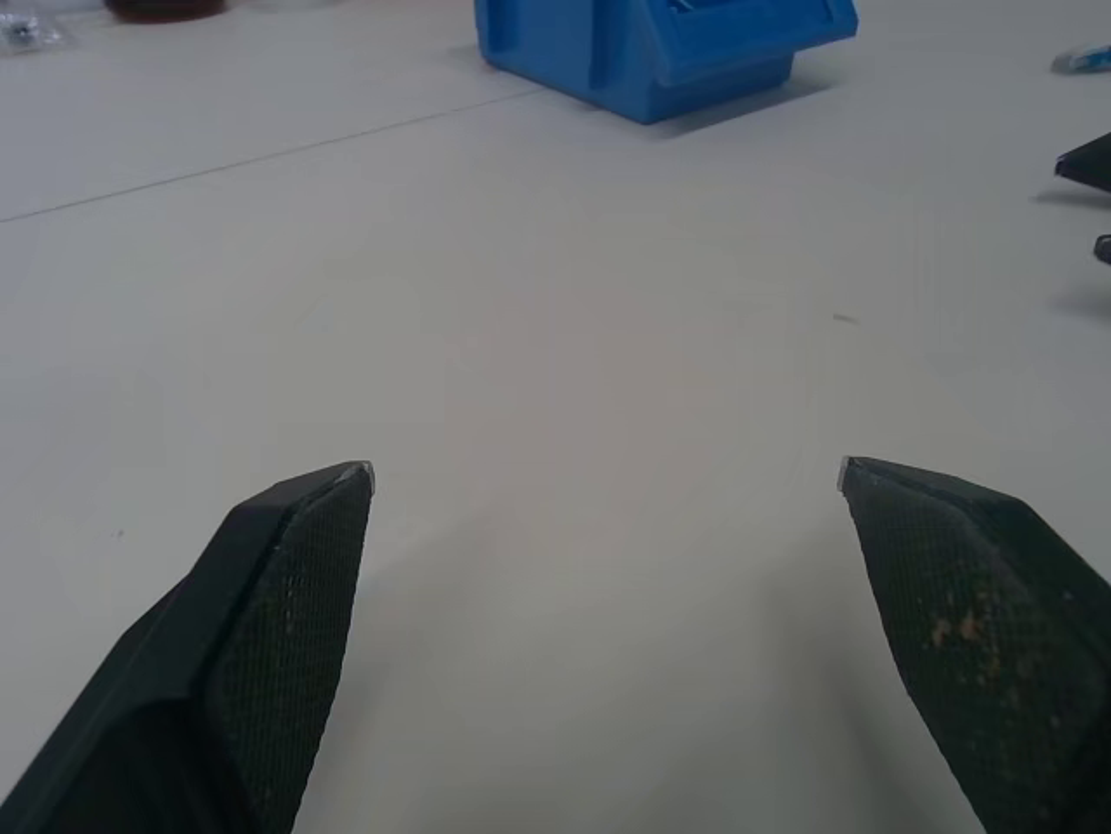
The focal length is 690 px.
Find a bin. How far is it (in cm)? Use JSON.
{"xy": [660, 68], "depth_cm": 27.8}
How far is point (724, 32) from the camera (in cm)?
28.8
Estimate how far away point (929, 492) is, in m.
0.08
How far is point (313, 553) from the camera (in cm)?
7.8
